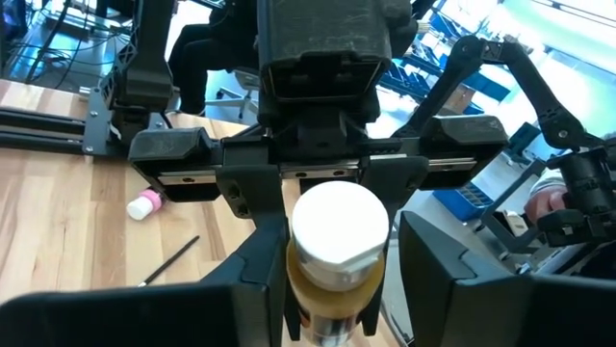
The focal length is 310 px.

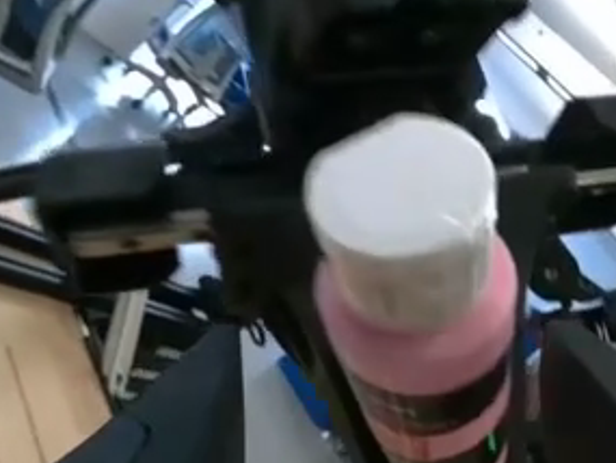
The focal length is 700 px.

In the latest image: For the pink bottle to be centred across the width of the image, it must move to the left.
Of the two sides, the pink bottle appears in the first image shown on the left.
